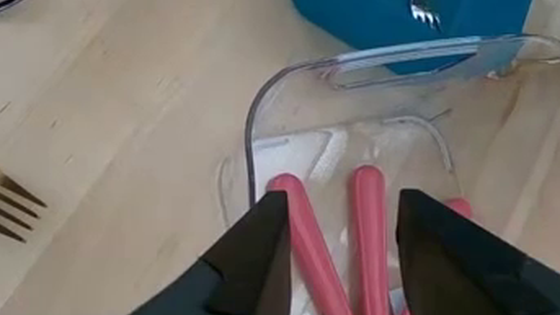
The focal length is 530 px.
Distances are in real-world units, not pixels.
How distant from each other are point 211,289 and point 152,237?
0.22 meters

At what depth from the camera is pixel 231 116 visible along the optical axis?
0.30m

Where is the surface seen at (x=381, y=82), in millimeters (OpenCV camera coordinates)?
(62, -46, 324)

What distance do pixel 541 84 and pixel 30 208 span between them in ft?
1.09

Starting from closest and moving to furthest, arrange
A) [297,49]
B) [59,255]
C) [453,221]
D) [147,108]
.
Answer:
[453,221], [59,255], [147,108], [297,49]

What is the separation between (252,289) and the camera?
0.217ft

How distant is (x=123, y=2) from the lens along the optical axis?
0.953 feet

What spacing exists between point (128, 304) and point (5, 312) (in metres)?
0.06

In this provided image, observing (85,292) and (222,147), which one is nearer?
(85,292)

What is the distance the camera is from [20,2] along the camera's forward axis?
27.4cm

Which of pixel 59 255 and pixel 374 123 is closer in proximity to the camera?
pixel 59 255

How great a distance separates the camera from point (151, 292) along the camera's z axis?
0.27 meters

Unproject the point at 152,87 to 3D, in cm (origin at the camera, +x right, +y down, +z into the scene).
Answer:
(-6.9, -3.8, 28.8)

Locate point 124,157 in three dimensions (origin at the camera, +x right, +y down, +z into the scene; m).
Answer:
(-0.081, 0.000, 0.278)

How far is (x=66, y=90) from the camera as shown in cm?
27.5

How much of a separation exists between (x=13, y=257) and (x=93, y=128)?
73mm

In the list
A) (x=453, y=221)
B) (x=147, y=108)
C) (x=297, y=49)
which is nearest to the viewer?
(x=453, y=221)

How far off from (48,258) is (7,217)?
27mm

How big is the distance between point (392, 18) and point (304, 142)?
85 millimetres

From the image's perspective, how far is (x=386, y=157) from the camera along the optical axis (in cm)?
32.2

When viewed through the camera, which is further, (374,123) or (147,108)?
(374,123)

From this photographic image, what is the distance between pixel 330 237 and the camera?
30.3 centimetres

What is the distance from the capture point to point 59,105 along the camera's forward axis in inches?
10.72
